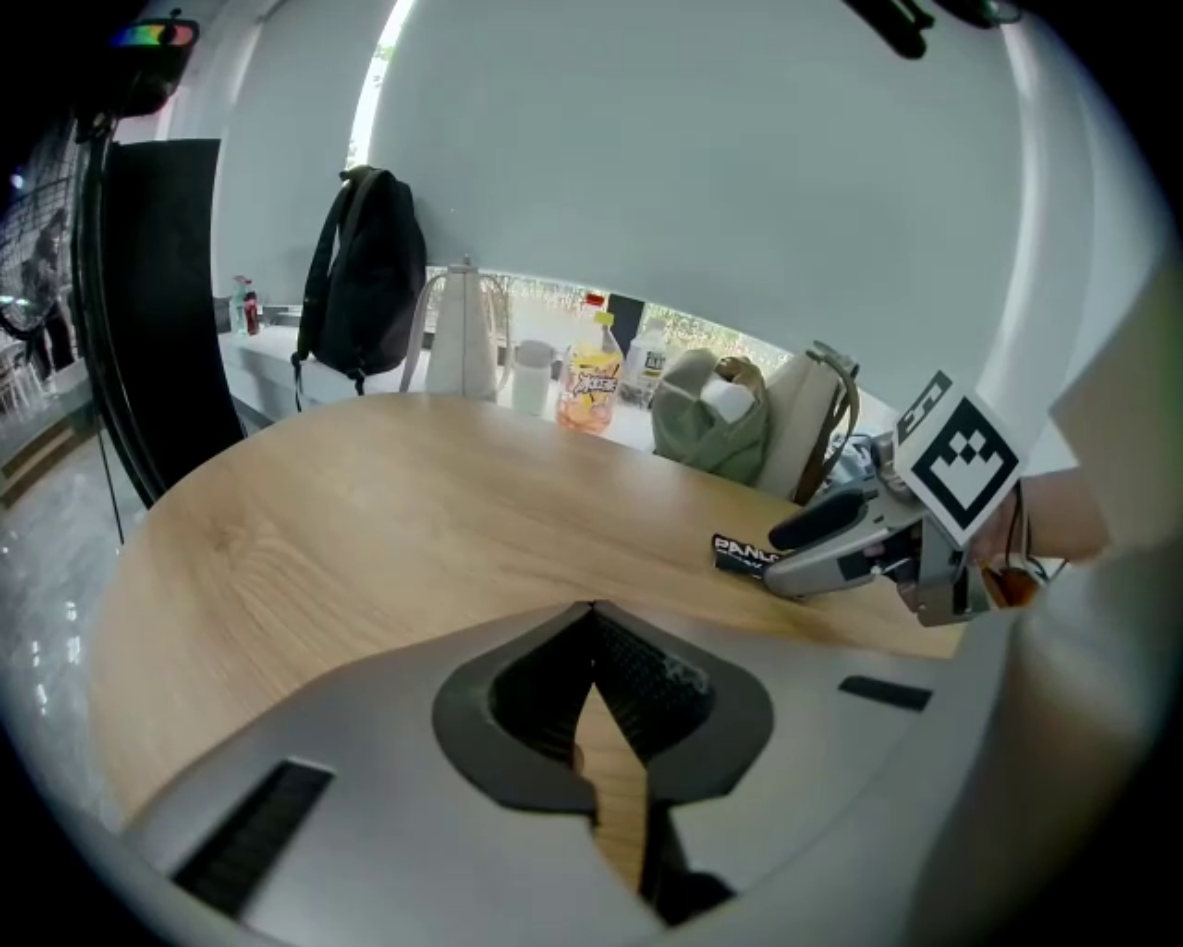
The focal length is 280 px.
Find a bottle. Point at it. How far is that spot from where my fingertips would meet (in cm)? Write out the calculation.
Where the fingertips would meet: at (607, 599), depth ~ 11.0 cm
Bottle: at (588, 380), depth ~ 42.0 cm
Forward = object depth - fingertip depth = 42.0 - 11.0 = 31.0 cm
Right of the fingertips ~ -0.7 cm
Down from the fingertips ~ -19.4 cm
Straight-line distance = sqrt(forward**2 + right**2 + down**2) = sqrt(31.0**2 + (-0.7)**2 + (-19.4)**2) = 36.6 cm
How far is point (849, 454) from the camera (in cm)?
42.4
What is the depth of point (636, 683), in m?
0.076
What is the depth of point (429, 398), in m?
0.344
